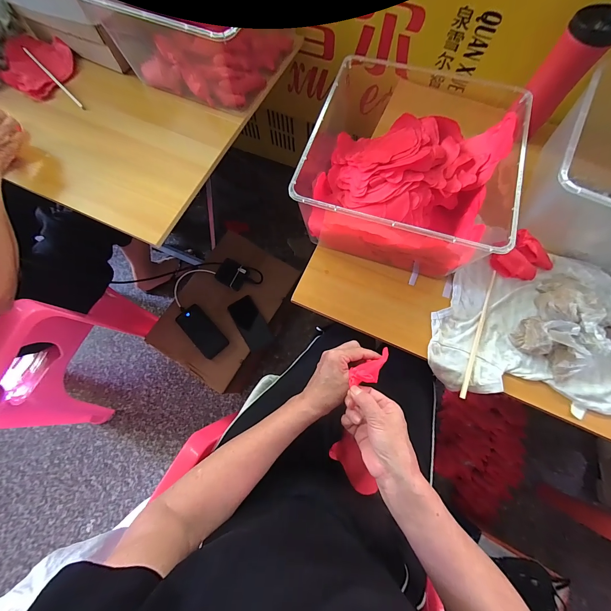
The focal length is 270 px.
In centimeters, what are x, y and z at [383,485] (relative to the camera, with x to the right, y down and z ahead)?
(9.4, 21.6, 33.1)

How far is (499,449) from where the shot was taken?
751 mm

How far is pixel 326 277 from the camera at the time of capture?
1.603 feet

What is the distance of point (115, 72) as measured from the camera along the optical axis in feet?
1.989

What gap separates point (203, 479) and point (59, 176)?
62.0 cm

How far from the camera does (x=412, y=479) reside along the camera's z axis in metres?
0.312

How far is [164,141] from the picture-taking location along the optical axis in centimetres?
56.5

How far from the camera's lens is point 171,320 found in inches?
30.84

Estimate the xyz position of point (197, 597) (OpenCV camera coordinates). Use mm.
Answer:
(-76, 205, 193)

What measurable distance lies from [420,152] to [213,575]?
0.604 meters

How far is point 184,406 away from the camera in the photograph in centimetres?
90.5

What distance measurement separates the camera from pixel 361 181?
0.475m

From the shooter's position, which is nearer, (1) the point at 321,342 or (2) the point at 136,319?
(1) the point at 321,342

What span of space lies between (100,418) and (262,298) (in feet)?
2.188

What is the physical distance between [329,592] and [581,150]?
2.808 feet

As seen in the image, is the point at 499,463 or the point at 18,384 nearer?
the point at 18,384

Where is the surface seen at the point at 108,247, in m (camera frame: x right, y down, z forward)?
(-0.493, -0.146, 0.686)

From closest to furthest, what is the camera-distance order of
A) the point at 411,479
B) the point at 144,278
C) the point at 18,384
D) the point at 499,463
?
1. the point at 411,479
2. the point at 18,384
3. the point at 499,463
4. the point at 144,278

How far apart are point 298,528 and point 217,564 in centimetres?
10.3

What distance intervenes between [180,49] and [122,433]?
1040mm

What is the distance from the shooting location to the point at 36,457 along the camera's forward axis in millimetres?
858

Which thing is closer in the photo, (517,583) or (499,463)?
(517,583)

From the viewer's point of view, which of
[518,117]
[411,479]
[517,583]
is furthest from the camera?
[517,583]
